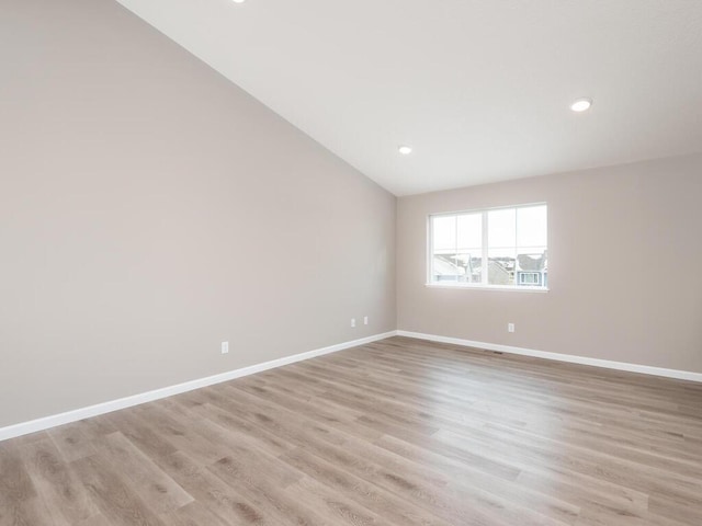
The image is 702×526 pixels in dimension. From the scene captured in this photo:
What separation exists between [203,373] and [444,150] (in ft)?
12.1

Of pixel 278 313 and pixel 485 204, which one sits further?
pixel 485 204

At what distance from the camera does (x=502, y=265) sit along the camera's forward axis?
16.9ft

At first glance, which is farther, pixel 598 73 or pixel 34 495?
pixel 598 73

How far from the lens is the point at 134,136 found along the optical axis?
3.20 metres

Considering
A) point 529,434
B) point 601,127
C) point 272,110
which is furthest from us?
point 272,110

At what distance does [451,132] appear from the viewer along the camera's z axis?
4.06 m

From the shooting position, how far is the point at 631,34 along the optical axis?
2518 mm

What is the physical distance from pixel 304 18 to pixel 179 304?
272 cm

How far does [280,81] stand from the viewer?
12.3 feet

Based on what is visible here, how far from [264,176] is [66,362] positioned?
2.54m

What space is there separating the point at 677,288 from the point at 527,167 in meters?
2.05

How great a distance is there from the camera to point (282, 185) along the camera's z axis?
4406mm

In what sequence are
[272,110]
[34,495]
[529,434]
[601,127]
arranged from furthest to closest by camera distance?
1. [272,110]
2. [601,127]
3. [529,434]
4. [34,495]

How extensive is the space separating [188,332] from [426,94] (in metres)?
3.24

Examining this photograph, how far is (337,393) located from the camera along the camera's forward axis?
344 cm

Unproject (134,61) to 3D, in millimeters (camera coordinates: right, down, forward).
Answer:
(-1879, -1746, 3191)

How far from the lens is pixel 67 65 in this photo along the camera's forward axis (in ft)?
9.30

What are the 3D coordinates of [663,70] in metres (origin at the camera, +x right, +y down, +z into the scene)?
(2.36, -1.46, 2.78)

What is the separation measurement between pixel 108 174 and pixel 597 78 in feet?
13.3

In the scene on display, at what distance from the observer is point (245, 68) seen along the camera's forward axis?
3660 millimetres

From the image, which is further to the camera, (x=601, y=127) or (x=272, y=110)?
(x=272, y=110)

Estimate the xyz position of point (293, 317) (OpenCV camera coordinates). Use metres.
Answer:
(-0.71, 0.67, 4.54)
